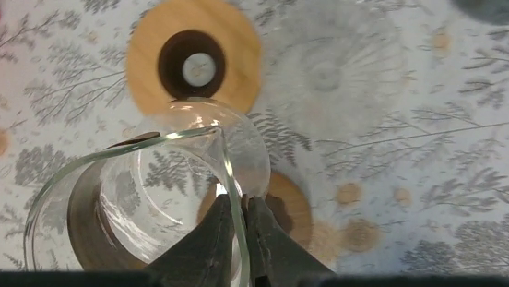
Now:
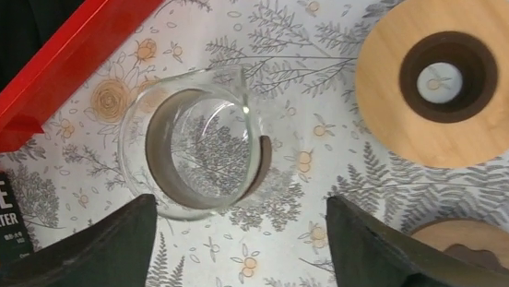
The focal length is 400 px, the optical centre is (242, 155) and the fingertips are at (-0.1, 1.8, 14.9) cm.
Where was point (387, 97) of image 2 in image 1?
[155, 94]
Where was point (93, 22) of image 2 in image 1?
out of view
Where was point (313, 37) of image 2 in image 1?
[99, 60]
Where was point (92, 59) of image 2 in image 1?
out of view
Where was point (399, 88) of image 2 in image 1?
[161, 84]
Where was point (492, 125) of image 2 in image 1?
[232, 94]
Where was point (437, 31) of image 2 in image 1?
[173, 34]
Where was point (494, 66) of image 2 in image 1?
[220, 49]
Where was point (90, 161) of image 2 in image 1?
out of view
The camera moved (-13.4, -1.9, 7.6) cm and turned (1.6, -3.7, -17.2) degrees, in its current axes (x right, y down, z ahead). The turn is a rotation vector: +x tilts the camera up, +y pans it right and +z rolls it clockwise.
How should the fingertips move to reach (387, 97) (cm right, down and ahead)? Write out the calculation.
Same point in image 1: (155, 94)
Lens distortion: small
Without the rotation = (155, 94) rotated by (-1.6, 3.7, 17.2) degrees = (202, 87)
Shift in x = 202 - 387 = -185 px
Pixels from centre = 202 - 242 = -40 px
Depth = (focal length · move right - pixels from centre · move ahead) / shift = (400 · (-13.4) - (-40) · 7.6) / (-185) = (-5360 - (-304)) / (-185) = -5056 / (-185) = 27.3 cm
Right of the camera = (x - centre x) · depth / focal length = (387 - 242) · 27.3 / 400 = 9.9 cm
Down from the camera = (y - centre y) · depth / focal length = (97 - 155) · 27.3 / 400 = -4.0 cm
Offset = (right, down, depth) - fingertips = (9.9, -4.0, 27.3) - (-0.1, 1.8, 14.9) = (10.0, -5.8, 12.4) cm
Between the fingers? no
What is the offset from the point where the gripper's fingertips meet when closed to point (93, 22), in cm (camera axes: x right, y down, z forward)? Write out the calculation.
Same point in image 1: out of view, so can't triangulate
Depth by eye ≈ 27.5 cm
Right of the camera = (x - centre x) · depth / focal length = (93 - 242) · 27.5 / 400 = -10.2 cm
Down from the camera = (y - centre y) · depth / focal length = (22 - 155) · 27.5 / 400 = -9.1 cm
Offset = (right, down, depth) - fingertips = (-10.2, -9.1, 27.5) - (-0.1, 1.8, 14.9) = (-10.1, -10.9, 12.6) cm
Between the fingers? no
